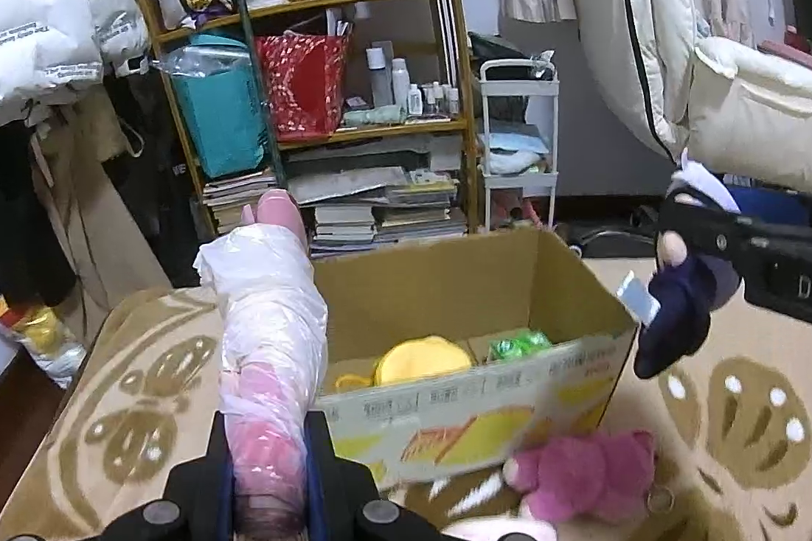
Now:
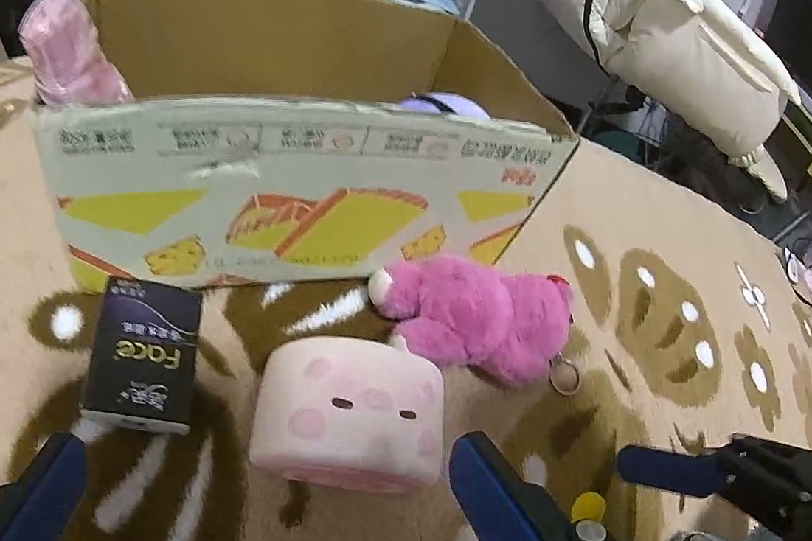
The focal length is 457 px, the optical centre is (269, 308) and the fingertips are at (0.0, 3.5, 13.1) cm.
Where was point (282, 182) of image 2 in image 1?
[434, 420]
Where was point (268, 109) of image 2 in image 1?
[420, 385]
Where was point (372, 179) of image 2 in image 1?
[493, 405]
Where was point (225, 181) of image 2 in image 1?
[397, 427]
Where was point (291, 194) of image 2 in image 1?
[441, 426]
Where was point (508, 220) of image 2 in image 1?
[597, 397]
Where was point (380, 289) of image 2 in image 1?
[511, 472]
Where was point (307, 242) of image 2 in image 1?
[456, 451]
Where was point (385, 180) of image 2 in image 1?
[501, 403]
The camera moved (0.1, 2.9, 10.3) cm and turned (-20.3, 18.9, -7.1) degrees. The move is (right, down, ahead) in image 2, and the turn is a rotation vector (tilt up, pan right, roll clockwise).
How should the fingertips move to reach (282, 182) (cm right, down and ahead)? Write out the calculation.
Match in image 1: (434, 420)
Lens distortion: too large to triangulate
Estimated depth ≈ 17.6 cm
Right of the camera = (x - centre x) * depth / focal length = (282 - 269) * 17.6 / 457 = 0.5 cm
Down from the camera = (y - centre y) * depth / focal length = (182 - 308) * 17.6 / 457 = -4.9 cm
From the fingertips = (right, down, depth) - fingertips = (0.5, -4.9, 17.6) - (0.0, 3.5, 13.1) = (0.5, -8.4, 4.5) cm
If I closed now, would that point be between the fingertips? no
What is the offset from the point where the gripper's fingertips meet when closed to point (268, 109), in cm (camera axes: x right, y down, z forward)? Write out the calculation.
Match in image 1: (420, 385)
Lens distortion: too large to triangulate
Estimated depth ≈ 14.4 cm
Right of the camera ≈ 0.0 cm
Down from the camera ≈ -6.7 cm
From the fingertips = (right, down, depth) - fingertips = (0.0, -6.7, 14.4) - (0.0, 3.5, 13.1) = (0.0, -10.2, 1.3) cm
If I closed now, would that point be between the fingertips? no
